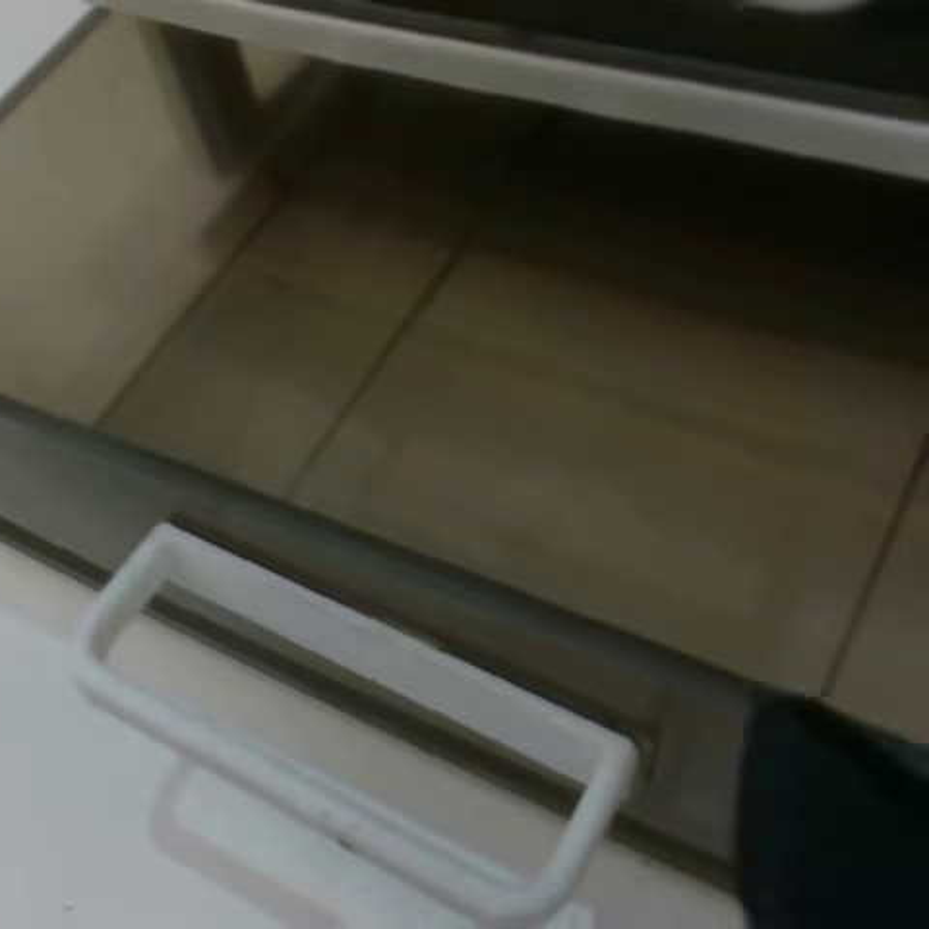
- distance from fingertips to the handle at pixel <299, 786>: 96 mm.
